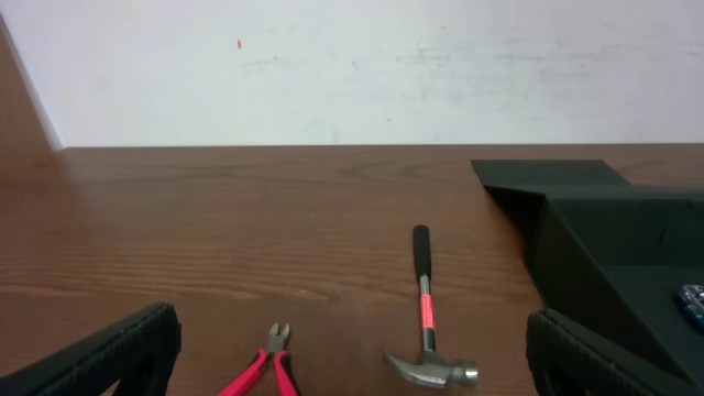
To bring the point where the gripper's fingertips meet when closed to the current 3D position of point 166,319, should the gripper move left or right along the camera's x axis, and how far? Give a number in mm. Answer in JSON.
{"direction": "left", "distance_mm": 47}

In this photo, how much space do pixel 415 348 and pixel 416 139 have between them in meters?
0.387

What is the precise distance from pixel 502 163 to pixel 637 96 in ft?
0.754

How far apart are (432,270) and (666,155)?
1.513 feet

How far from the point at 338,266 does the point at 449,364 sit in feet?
0.464

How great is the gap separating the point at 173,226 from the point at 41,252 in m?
0.137

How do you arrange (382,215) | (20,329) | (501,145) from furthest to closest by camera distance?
(501,145)
(382,215)
(20,329)

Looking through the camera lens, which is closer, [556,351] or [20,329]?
[556,351]

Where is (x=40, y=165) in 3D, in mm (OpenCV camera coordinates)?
(-527, -56, 592)

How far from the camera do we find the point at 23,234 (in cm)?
42.2

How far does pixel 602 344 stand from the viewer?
0.234 ft

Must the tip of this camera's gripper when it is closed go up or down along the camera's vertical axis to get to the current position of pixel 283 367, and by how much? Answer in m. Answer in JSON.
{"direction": "down", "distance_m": 0.085}

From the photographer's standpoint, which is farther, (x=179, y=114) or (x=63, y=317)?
(x=179, y=114)

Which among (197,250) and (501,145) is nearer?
(197,250)

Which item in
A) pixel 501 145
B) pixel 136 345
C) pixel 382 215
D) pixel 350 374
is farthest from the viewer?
pixel 501 145

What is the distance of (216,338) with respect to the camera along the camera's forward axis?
0.288 m

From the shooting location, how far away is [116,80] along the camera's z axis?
57.6 cm

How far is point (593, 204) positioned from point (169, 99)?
606 mm

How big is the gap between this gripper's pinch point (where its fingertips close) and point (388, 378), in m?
0.187

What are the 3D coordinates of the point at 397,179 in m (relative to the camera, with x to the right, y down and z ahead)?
(0.061, -0.027, 0.505)

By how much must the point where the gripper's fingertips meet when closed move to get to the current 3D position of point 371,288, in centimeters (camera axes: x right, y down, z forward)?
(1.6, 4.9, 23.5)

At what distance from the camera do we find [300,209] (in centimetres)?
44.8

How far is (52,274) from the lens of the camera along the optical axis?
35.9 centimetres

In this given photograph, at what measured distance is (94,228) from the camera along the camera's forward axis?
428mm

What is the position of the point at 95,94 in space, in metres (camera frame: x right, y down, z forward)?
(-0.433, -0.175, 0.591)

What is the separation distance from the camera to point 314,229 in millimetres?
413

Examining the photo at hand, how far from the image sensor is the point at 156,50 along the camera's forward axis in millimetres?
546
